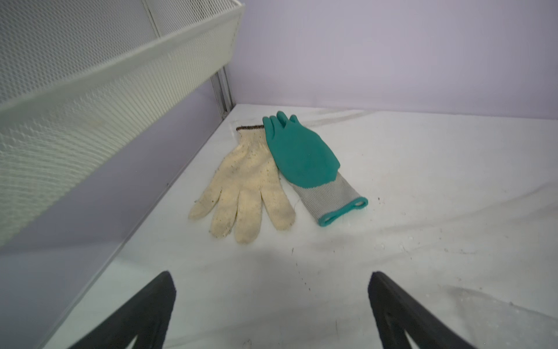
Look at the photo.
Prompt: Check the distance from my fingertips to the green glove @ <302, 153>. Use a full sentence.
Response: The green glove @ <302, 153> sits 20.1 cm from the gripper's fingertips.

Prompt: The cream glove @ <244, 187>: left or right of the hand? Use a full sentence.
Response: With the gripper as reference, the cream glove @ <244, 187> sits to the left.

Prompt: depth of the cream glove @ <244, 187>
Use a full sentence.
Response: Along the camera's viewing axis, the cream glove @ <244, 187> is 27.4 cm out.

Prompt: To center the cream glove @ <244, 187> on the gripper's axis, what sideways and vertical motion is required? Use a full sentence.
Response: To center the cream glove @ <244, 187> on the tool axis, the gripper moves 4.4 cm left and 5.4 cm down.

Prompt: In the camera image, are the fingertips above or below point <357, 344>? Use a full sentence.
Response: In the camera image, the fingertips are above point <357, 344>.

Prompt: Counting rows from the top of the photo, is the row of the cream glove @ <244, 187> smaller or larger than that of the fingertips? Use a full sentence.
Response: The row number is smaller for the cream glove @ <244, 187>.

